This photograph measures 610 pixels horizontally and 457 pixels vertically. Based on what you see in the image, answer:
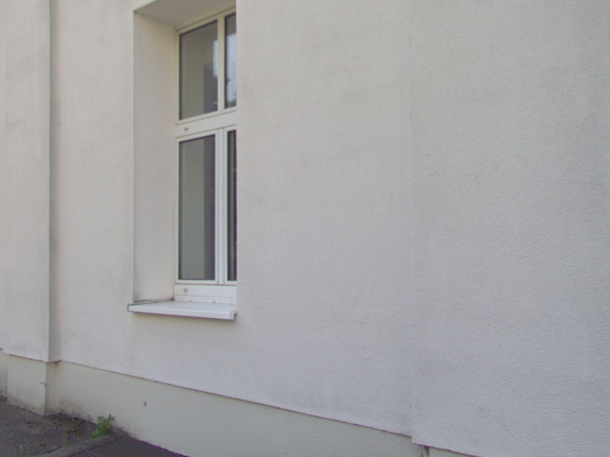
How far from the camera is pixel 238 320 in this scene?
164 inches

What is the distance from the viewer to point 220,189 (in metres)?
4.34

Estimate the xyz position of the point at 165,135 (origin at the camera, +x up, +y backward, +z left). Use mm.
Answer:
(735, -4682, 1127)

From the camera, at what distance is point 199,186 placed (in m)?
5.06

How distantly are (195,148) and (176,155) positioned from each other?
0.24 metres

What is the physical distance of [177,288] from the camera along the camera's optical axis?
4.65m

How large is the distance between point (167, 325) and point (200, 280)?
0.52 m

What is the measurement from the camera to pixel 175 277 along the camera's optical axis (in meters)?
4.69

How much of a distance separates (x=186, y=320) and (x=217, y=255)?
0.65 metres

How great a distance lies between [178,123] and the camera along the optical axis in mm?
4689

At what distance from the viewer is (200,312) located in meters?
4.44

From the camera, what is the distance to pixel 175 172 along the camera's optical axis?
474 centimetres

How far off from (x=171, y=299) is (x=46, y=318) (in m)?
1.23

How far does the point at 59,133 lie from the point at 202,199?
4.65 feet

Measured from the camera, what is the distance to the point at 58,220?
5114mm

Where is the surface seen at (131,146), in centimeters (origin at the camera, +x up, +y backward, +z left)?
(61, -444, 134)

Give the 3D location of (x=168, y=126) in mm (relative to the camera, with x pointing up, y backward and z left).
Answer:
(800, -4698, 1104)
